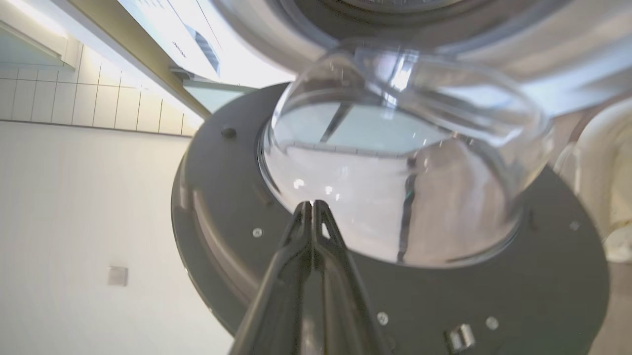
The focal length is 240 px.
Q1. Is the gap between the camera and the surface at (x=136, y=46) smaller than 20 centimetres? Write 1 for yes and 0 for no.
A1. 0

Q2. So how far is the surface at (x=136, y=46) from the surface at (x=111, y=23)? No need to be exact. Spell it out.
A2. Five centimetres.

Q3. Find the distance between the surface at (x=110, y=34) and the camera. No need to be exact. Spell it out.
A3. Thirty-four centimetres.

Q4. Is it more than 20 centimetres from the camera to the surface at (x=111, y=23)? Write 1 for yes and 0 for no.
A4. 1

